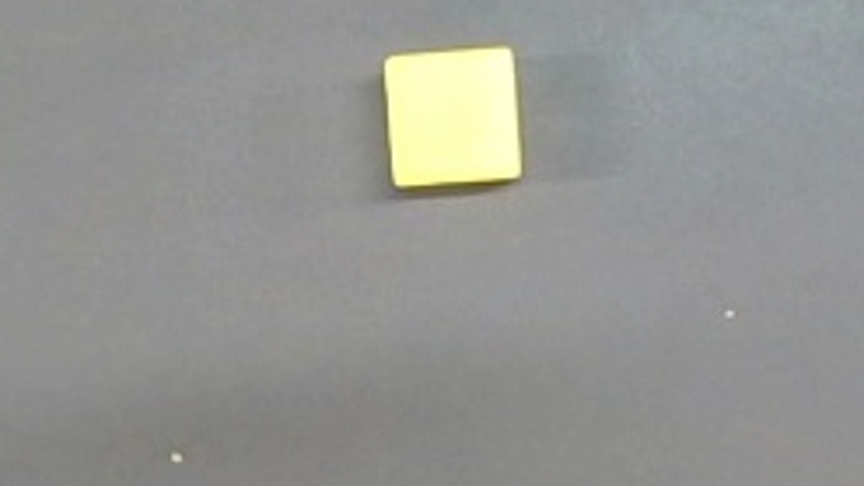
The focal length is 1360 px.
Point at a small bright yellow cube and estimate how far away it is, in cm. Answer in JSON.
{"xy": [452, 103], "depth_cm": 51.7}
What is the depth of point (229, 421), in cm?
58.8
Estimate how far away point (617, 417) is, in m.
0.582
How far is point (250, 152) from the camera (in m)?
0.569
